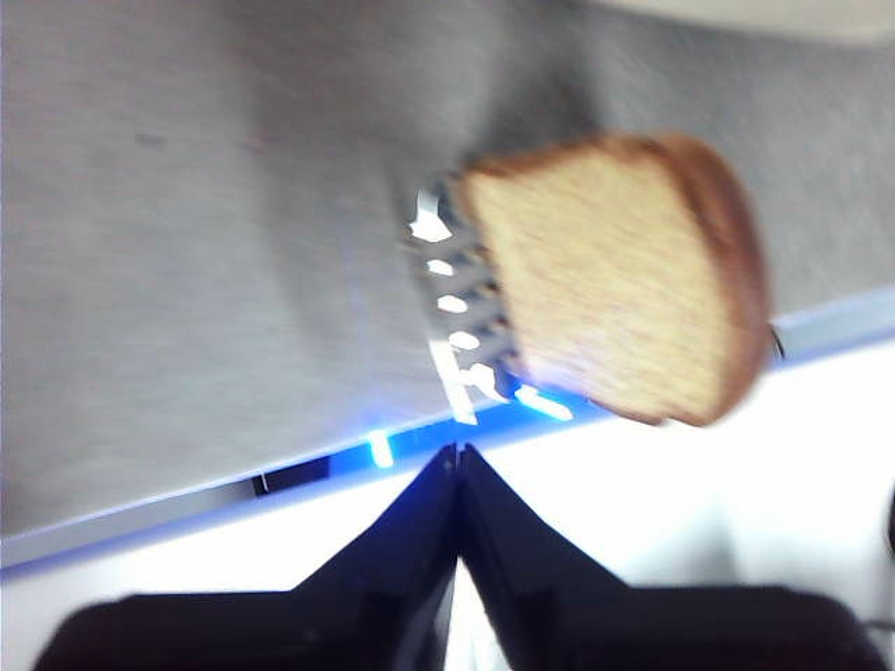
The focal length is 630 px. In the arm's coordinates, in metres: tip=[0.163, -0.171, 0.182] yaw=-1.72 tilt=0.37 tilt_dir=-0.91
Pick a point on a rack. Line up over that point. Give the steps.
Rack: pixel (453, 301)
Going straight down, the gripper lands at: (361, 359)
Offset right in the image ≈ 0.045 m
Offset up in the image ≈ 0.028 m
Image right, in the arm's axes = (cos(yaw), sin(yaw)) = (cos(-1.72), sin(-1.72)) = (-0.149, -0.989)
Image up, in the arm's axes = (-sin(yaw), cos(yaw)) = (0.989, -0.149)
Move = offset right × image right + offset up × image up = 0.045 × (-0.149, -0.989) + 0.028 × (0.989, -0.149) = (0.021, -0.049) m
New position = tip + move = (0.163, -0.171) + (0.021, -0.049) = (0.184, -0.220) m
Distance to move = √(0.021² + (-0.049)²) = 0.053 m
Lined up to begin with (within 0.02 m)? 0.053 ≥ 0.02, so no
